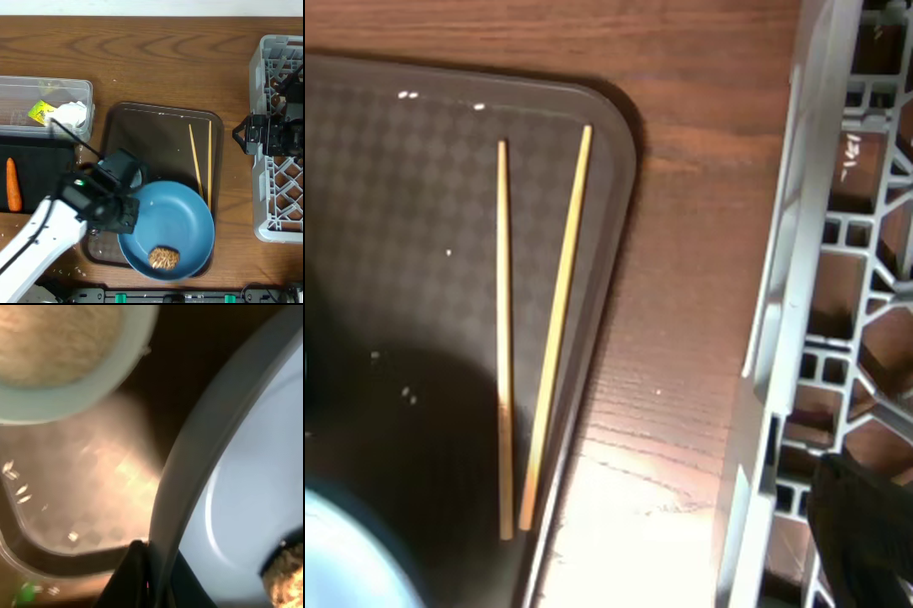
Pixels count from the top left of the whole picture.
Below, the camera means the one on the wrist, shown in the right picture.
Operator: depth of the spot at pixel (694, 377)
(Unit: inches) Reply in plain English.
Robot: It's 12.3in away.
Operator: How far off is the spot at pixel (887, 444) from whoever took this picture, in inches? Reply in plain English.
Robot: It's about 11.5in away.
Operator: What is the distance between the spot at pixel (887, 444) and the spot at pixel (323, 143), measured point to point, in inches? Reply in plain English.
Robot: Estimated: 15.2in.
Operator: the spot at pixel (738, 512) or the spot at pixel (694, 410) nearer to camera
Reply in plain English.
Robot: Closer: the spot at pixel (738, 512)
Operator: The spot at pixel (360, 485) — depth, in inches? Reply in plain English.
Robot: The spot at pixel (360, 485) sits about 13.8in away.
